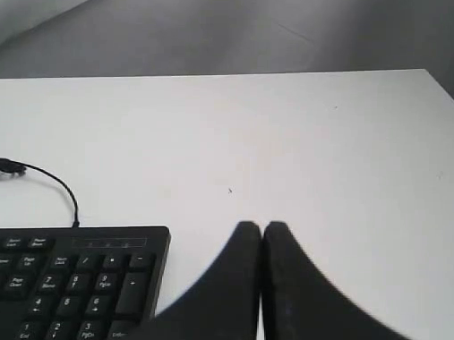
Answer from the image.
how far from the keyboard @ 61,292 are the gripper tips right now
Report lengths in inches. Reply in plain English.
The gap from the gripper tips to the keyboard @ 61,292 is around 9.3 inches.

